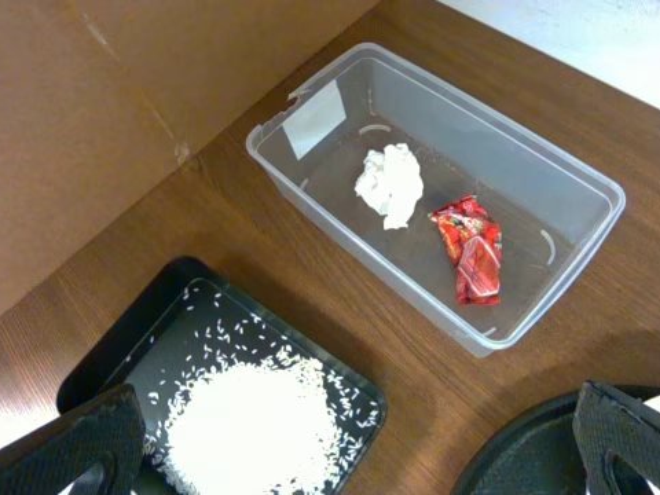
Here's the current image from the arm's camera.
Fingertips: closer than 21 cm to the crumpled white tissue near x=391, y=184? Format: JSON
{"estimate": false}
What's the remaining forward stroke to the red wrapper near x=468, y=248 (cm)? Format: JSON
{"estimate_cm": 32.7}
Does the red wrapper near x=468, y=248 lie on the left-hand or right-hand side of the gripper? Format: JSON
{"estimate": "right"}
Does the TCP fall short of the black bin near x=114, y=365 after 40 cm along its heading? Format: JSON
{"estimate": false}
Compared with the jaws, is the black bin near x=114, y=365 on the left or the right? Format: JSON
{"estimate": "left"}
